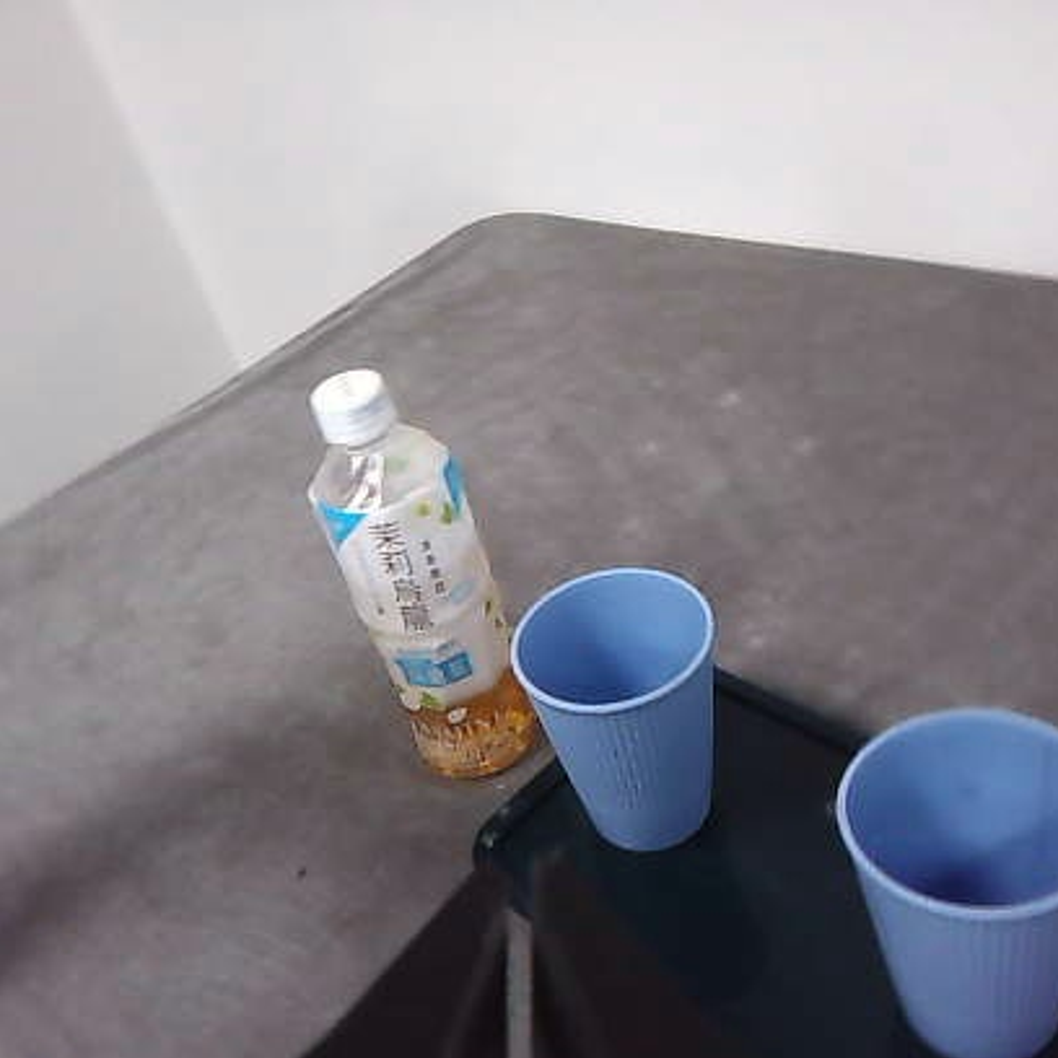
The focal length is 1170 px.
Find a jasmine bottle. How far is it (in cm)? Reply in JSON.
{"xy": [416, 584], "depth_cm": 50.0}
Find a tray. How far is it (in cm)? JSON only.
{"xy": [805, 1035], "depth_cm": 44.0}
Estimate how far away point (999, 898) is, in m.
0.428
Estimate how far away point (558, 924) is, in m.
0.104
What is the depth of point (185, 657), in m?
0.712
